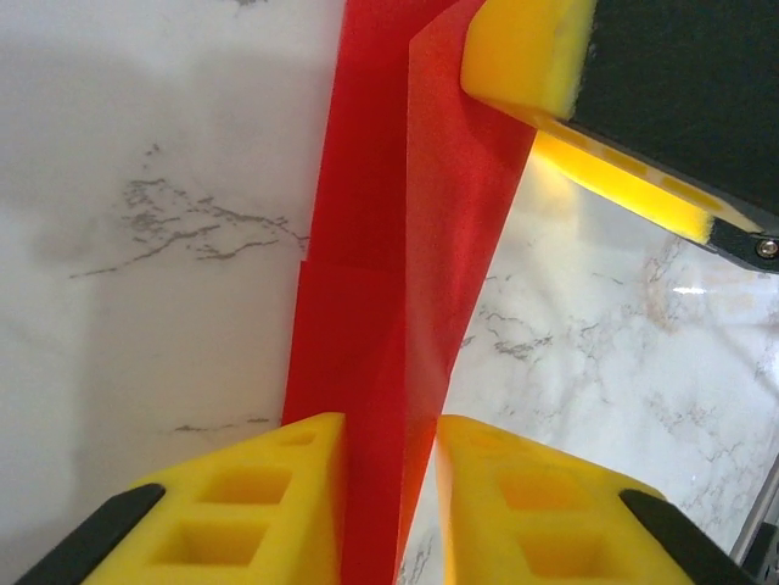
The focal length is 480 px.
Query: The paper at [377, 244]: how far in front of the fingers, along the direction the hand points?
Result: Estimated 2.0 cm.
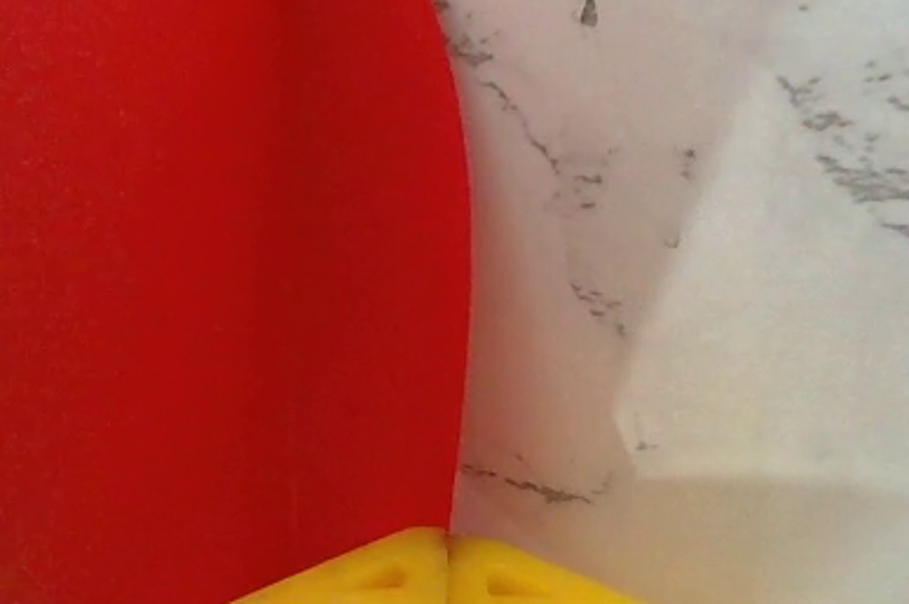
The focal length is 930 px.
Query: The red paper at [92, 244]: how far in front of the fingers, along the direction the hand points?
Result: Estimated 1.1 cm.
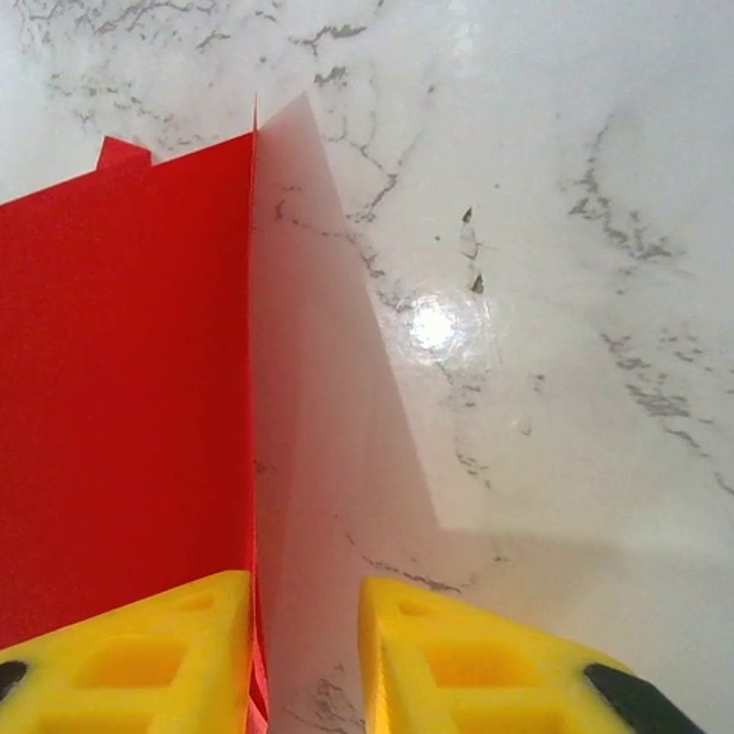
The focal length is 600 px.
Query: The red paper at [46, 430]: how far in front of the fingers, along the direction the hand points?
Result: Estimated 3.9 cm.
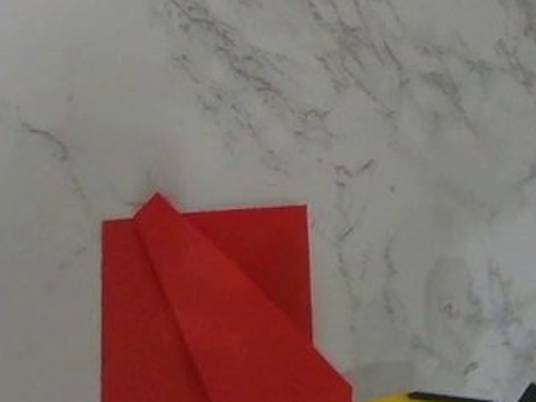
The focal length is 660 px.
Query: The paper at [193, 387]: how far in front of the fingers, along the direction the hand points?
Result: Estimated 9.2 cm.
